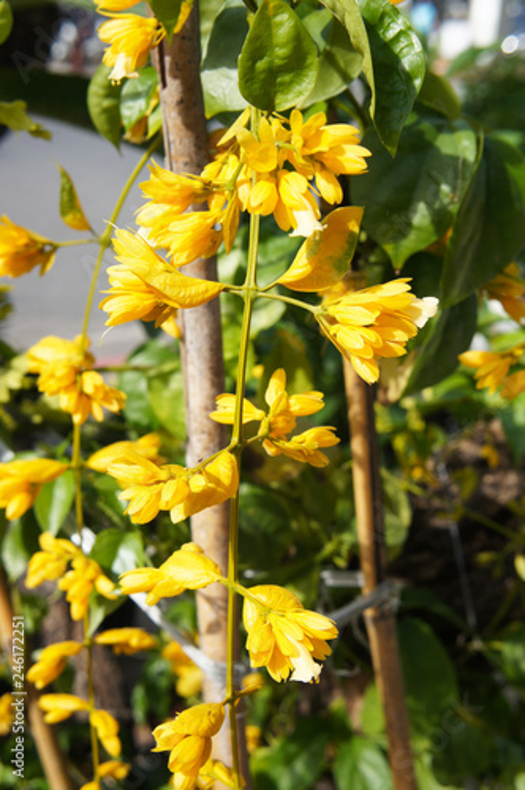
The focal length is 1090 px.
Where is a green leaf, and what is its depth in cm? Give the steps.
Location: (416, 185)
Edges: (381, 245), (453, 122)
Size in the image = sqrt((453 - 381)**2 + (245 - 122)**2) = 143 px
Physical size ~ 8.3 cm
Distance from the camera = focal length * physical size / size in the image = 1090 * 8.3 / 143 = 63.3 cm
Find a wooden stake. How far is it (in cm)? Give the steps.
Location: (200, 345)
Edges: (193, 10), (225, 762)
Size in the image = sqrt((225 - 193)**2 + (762 - 10)**2) = 753 px
Physical size ~ 45.5 cm
Distance from the camera = focal length * physical size / size in the image = 1090 * 45.5 / 753 = 65.9 cm
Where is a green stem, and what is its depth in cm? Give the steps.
Location: (109, 233)
Edges: (83, 348), (158, 135)
Size in the image = sqrt((158 - 83)**2 + (348 - 135)**2) = 226 px
Physical size ~ 14.9 cm
Distance from the camera = focal length * physical size / size in the image = 1090 * 14.9 / 226 = 71.9 cm
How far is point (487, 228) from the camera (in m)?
0.671
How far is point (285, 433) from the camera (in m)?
0.579
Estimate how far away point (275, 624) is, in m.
0.535
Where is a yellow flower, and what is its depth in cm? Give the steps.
Location: (174, 485)
Edges: (122, 492), (237, 482)
Size in the image = sqrt((237 - 122)**2 + (492 - 482)**2) = 115 px
Physical size ~ 5.6 cm
Distance from the camera = focal length * physical size / size in the image = 1090 * 5.6 / 115 = 53.1 cm
